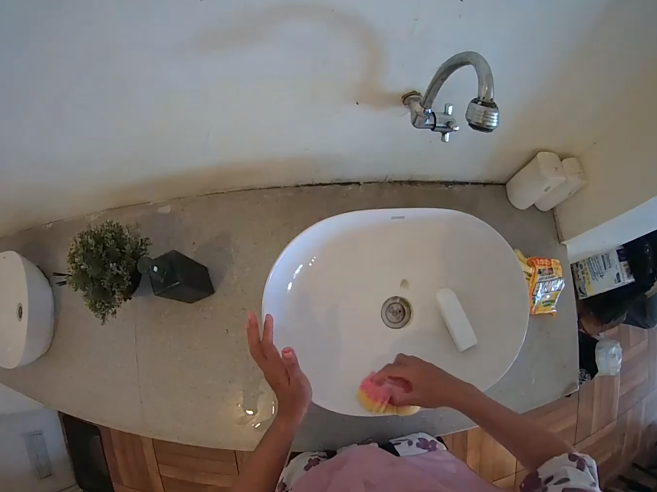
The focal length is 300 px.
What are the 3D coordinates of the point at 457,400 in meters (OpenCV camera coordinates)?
(0.198, 0.236, 0.386)

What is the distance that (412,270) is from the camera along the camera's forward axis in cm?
58.9

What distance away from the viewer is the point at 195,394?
0.565 m

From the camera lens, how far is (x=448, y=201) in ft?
2.201

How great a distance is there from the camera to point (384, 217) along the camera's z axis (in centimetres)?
54.4

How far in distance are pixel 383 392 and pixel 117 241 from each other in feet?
1.793

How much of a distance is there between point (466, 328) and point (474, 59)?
1.526 ft

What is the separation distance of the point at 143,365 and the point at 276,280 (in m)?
0.433

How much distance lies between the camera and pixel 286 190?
691 millimetres

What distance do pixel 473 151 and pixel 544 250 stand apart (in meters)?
0.340

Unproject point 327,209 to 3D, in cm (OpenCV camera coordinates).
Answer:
(-0.2, -8.3, 68.4)

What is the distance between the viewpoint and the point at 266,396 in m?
0.562

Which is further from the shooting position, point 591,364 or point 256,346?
point 591,364

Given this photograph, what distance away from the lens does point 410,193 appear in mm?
685

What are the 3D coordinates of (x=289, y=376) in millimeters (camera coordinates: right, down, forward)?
(-57, 187, 404)

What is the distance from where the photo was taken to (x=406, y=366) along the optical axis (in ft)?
1.501

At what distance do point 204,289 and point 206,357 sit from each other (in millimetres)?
154

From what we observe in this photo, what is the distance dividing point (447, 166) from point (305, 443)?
690mm

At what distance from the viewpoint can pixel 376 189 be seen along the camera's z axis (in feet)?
2.264
